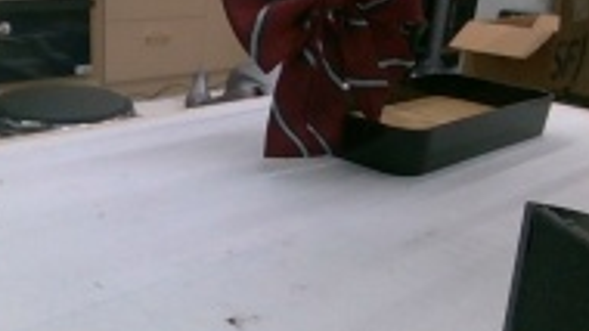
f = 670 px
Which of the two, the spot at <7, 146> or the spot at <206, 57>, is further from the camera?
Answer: The spot at <206, 57>.
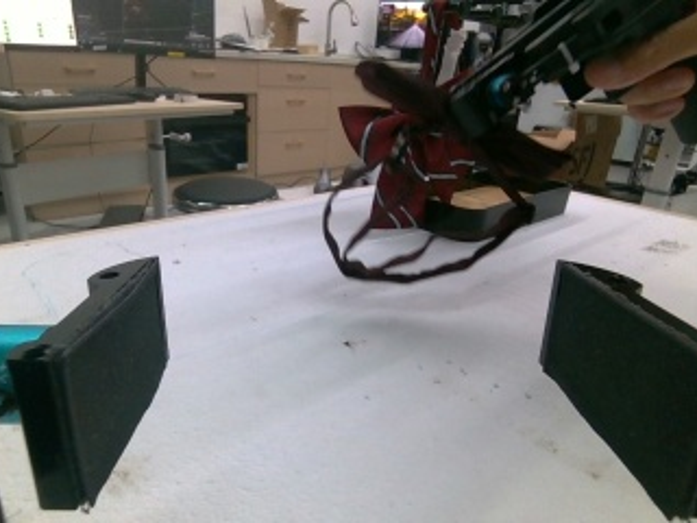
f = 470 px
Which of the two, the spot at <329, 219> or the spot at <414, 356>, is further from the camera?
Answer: The spot at <329, 219>.
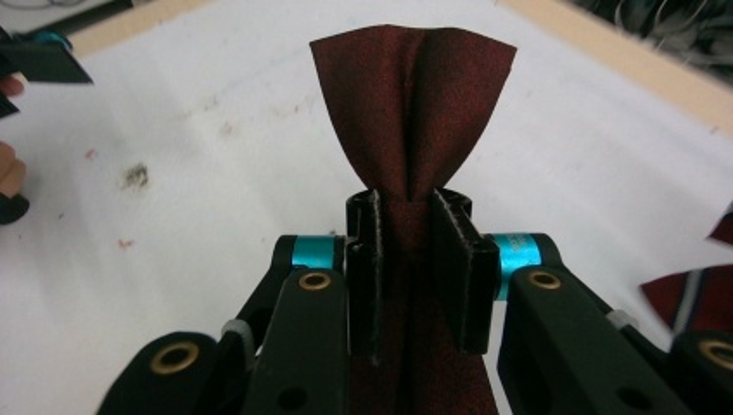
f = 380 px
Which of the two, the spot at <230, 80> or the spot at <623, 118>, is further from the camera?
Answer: The spot at <230, 80>.
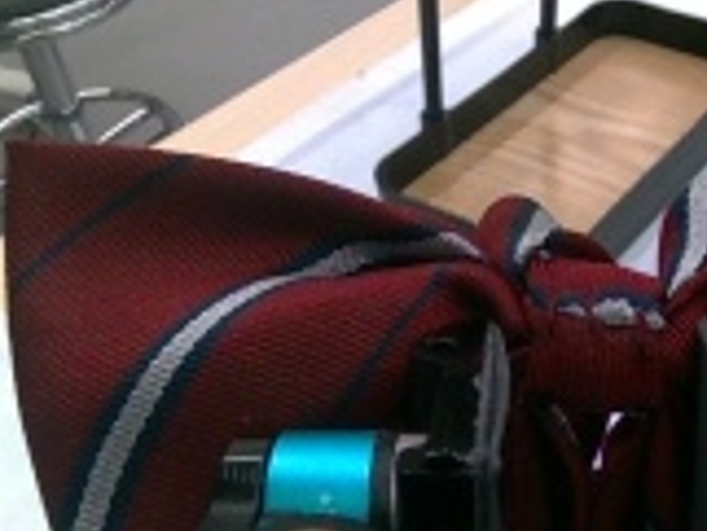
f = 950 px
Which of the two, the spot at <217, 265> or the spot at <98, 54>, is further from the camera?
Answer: The spot at <98, 54>.
